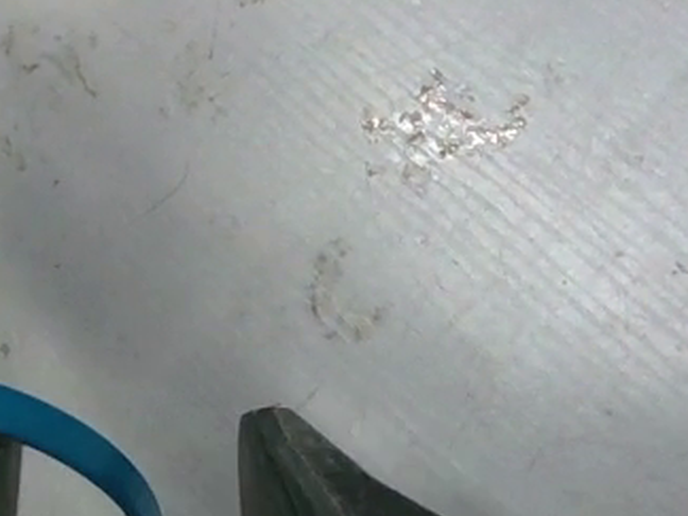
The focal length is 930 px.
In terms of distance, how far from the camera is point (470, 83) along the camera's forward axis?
231 mm

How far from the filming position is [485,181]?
8.91 inches

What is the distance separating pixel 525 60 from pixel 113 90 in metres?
0.112

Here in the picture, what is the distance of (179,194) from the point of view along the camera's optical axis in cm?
25.0

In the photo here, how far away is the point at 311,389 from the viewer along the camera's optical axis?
0.757 ft

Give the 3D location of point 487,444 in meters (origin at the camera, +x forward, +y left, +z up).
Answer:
(0.217, -0.031, -0.042)

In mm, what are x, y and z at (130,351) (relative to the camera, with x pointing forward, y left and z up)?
(247, 59, -26)

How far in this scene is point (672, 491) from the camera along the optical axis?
0.672 feet

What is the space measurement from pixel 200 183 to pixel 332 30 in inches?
2.03

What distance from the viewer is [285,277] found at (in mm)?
237

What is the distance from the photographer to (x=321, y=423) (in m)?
0.228

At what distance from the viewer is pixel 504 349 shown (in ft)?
0.718

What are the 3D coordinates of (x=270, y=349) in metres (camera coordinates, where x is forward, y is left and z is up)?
(0.235, 0.019, -0.023)

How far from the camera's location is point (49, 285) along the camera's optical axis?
0.258m

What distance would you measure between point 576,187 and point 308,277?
6.4cm

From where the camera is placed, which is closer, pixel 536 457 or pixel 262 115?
pixel 536 457

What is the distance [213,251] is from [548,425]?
93 millimetres

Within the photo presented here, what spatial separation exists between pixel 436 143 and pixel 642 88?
1.75 inches

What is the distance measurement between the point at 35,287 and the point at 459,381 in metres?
0.124

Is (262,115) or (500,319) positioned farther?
(262,115)

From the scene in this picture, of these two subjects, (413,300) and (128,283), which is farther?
(128,283)
